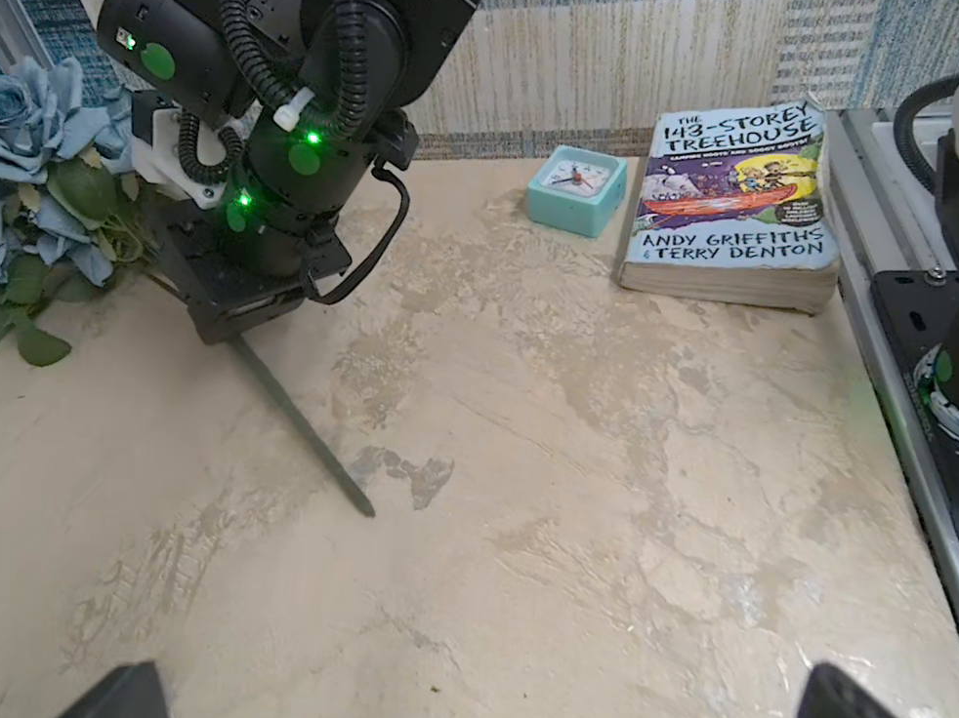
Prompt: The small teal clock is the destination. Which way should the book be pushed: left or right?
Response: left

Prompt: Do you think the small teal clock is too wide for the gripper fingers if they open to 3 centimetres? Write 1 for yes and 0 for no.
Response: 1

